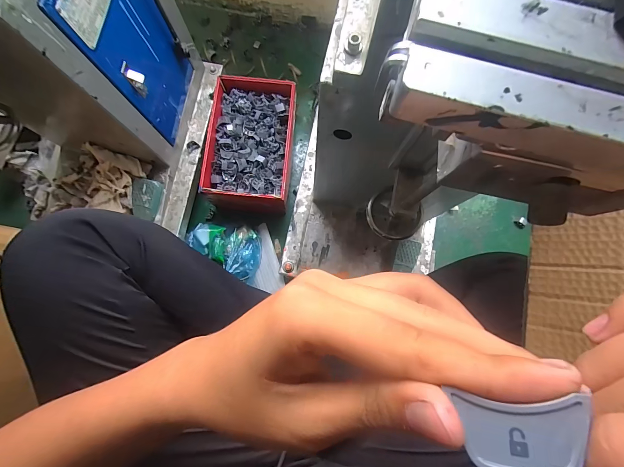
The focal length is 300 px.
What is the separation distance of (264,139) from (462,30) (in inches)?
32.81

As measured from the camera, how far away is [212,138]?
88.3 centimetres

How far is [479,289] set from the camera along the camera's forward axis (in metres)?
0.37

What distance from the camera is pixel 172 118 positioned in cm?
85.7

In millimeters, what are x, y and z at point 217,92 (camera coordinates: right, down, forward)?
(-277, -416, 881)

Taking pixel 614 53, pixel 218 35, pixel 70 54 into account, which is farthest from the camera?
pixel 218 35

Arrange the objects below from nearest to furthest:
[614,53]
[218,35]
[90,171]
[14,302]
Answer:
[614,53] → [14,302] → [90,171] → [218,35]

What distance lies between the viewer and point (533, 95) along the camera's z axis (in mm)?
112

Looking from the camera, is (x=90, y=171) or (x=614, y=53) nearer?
(x=614, y=53)

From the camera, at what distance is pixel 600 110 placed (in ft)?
0.37

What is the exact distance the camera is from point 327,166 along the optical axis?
0.83 metres

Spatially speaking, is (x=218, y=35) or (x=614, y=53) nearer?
(x=614, y=53)

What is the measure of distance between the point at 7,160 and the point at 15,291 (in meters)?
0.97

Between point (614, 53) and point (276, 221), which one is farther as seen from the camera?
point (276, 221)

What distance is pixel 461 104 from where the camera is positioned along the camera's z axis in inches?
4.46

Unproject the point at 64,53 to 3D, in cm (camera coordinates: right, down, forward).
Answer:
(-39.8, -28.9, 48.2)

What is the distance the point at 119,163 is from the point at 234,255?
1.288 feet

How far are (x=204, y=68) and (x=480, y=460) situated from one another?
43.09 inches

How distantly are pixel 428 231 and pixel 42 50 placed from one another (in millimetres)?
901

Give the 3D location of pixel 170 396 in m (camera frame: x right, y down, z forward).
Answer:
(-0.071, 0.082, 0.150)

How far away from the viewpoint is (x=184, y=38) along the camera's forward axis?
0.80 meters

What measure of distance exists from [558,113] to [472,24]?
1.86 inches

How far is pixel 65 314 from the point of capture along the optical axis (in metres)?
0.25
